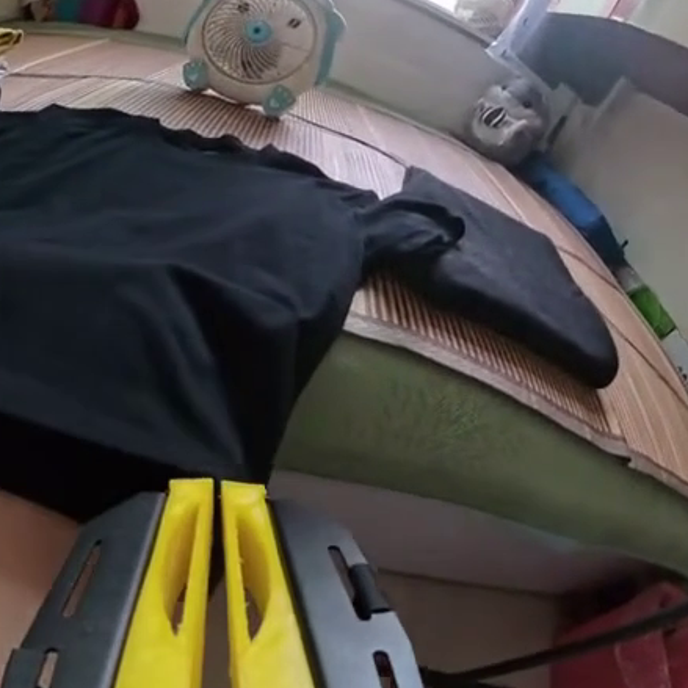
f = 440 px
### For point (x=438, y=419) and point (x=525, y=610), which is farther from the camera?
point (x=525, y=610)

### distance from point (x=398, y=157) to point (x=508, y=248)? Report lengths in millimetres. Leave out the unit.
473

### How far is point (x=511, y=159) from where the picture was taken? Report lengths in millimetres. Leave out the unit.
1915

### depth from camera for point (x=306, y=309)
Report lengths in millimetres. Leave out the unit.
396

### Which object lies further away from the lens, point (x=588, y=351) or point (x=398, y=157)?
point (x=398, y=157)

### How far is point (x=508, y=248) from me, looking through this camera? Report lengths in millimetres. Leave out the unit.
773

